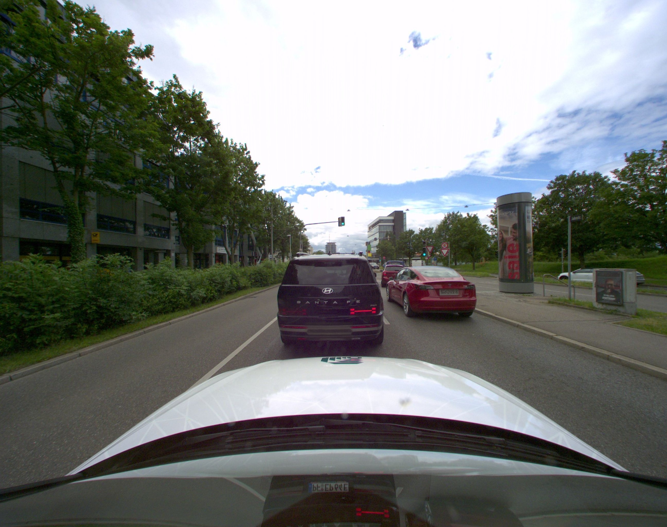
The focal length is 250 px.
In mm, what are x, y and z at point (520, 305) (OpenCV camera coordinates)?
(5899, 1399, 8078)

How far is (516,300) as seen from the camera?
9.26 meters

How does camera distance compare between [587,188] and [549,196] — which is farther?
[549,196]

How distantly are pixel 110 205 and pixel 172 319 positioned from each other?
15.2 metres

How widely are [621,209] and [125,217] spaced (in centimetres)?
3949

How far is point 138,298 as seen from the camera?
22.1ft

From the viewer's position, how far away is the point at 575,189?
3076 centimetres

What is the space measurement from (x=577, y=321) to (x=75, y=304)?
11.1 meters

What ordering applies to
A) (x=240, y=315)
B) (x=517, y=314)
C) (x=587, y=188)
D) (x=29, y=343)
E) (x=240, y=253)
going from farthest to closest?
(x=240, y=253)
(x=587, y=188)
(x=240, y=315)
(x=517, y=314)
(x=29, y=343)

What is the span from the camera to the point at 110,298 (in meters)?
5.98

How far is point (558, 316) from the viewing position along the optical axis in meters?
6.44

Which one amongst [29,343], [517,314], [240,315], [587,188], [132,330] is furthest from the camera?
[587,188]

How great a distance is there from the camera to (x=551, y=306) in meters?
7.75

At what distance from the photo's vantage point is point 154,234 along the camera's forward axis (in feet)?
69.3

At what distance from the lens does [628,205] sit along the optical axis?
846 inches

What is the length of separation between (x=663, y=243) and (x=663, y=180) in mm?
5533

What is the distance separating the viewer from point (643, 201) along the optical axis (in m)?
19.8

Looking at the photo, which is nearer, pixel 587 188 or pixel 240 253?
pixel 587 188

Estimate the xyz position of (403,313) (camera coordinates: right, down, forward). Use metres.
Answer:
(1.96, 1.52, 7.53)

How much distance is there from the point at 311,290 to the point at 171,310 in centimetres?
706

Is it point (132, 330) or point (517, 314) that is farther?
point (517, 314)

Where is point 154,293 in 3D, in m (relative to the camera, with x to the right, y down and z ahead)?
(-5.66, 0.95, 7.70)

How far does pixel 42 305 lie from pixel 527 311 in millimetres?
11213
